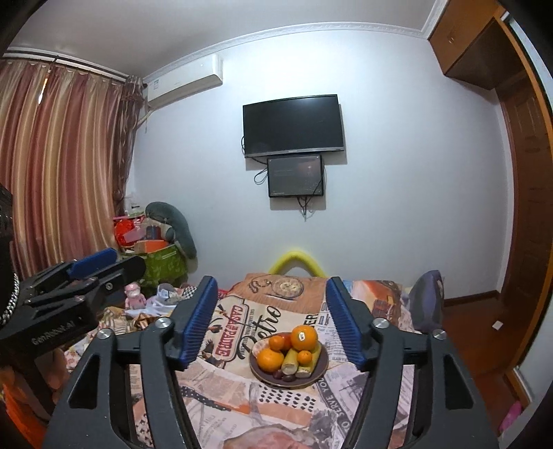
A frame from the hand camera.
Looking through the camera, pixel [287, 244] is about 160cm away.
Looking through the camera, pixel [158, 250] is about 153cm away.
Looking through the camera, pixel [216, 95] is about 155cm away.
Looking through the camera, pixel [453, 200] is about 119cm away.
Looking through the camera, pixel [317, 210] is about 150cm away.
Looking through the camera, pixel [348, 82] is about 126cm away.
